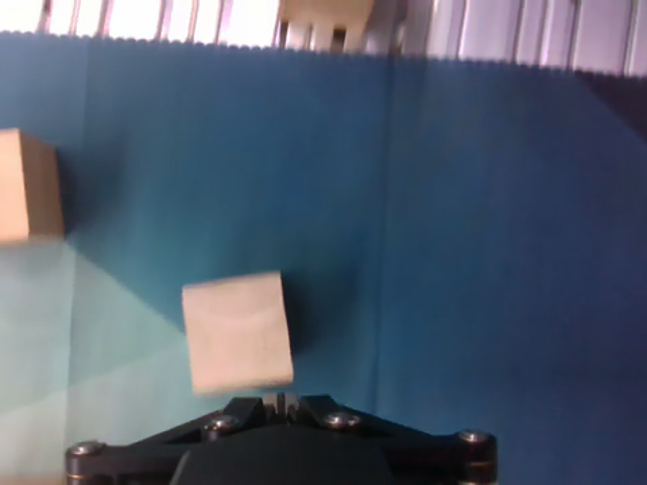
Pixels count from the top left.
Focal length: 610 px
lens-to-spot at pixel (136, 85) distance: 40 cm.
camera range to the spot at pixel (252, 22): 41 cm.
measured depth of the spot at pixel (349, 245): 41 cm.
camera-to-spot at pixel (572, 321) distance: 42 cm.
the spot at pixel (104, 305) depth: 40 cm.
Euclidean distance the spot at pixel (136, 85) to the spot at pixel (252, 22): 9 cm.
